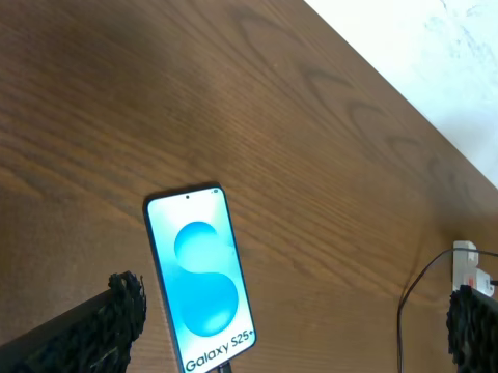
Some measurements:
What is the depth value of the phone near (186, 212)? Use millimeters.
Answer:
295 millimeters
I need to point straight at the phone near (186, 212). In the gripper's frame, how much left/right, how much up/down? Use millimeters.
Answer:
Left 96 millimeters; down 78 millimeters
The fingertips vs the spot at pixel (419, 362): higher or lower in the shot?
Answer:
Higher
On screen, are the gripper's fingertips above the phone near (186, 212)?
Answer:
No
